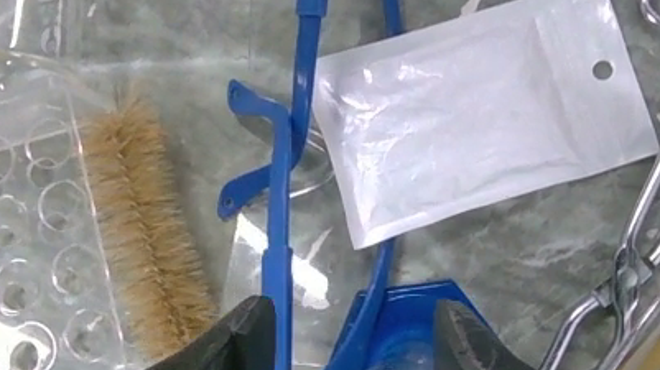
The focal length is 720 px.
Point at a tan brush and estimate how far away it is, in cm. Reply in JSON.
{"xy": [150, 254], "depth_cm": 21.7}
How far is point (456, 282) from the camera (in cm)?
22.1
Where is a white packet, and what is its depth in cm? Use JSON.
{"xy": [471, 114], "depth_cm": 21.9}
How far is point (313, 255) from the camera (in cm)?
22.8
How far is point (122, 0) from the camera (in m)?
0.24
